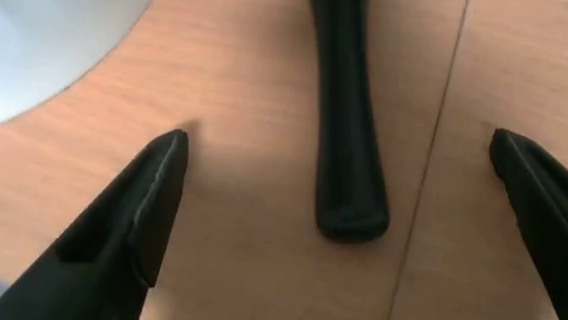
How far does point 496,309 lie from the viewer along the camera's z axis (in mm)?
121

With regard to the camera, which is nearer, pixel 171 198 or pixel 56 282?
pixel 56 282

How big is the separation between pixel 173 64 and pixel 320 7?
5.8 centimetres

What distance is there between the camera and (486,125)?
0.139 metres

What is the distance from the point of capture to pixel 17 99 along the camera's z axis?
14.8 centimetres

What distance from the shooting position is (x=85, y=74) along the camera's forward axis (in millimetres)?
154

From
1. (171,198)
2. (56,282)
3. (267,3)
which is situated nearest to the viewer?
(56,282)

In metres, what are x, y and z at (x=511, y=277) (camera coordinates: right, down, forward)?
(0.073, 0.038, 0.123)

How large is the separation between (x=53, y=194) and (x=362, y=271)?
10.7 cm

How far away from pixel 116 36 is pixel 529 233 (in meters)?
0.155

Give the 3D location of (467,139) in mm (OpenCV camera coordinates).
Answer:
(65, -7, 138)

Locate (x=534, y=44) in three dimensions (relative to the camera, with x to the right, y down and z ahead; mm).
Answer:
(97, -45, 147)

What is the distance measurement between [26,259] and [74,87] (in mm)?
61

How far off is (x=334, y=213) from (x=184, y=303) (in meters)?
0.055

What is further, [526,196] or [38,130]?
[38,130]

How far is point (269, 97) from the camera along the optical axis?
0.146 meters

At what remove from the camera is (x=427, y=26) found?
0.152m

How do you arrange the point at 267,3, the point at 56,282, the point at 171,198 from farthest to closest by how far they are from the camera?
the point at 267,3
the point at 171,198
the point at 56,282

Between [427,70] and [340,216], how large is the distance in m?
0.067

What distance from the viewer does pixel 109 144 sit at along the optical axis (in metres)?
0.146

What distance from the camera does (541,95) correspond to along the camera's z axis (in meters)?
0.141

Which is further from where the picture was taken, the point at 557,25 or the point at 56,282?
the point at 557,25

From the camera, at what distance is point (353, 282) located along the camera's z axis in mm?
127
